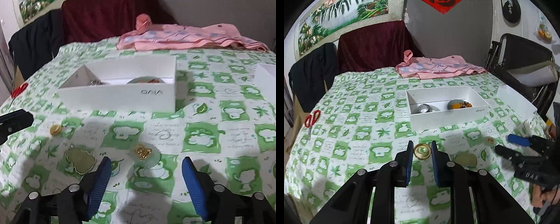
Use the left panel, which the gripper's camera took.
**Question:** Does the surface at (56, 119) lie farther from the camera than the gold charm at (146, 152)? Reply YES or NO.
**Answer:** YES

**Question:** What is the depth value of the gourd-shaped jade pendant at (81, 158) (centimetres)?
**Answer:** Depth: 15.6 cm.

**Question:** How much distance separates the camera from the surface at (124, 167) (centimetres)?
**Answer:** Around 14.0 cm.

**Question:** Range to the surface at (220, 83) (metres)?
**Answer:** It's about 0.221 m away.

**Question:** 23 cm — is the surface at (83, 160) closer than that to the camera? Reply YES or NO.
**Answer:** YES

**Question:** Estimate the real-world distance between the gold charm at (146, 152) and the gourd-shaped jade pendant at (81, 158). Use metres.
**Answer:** Straight line: 0.077 m.

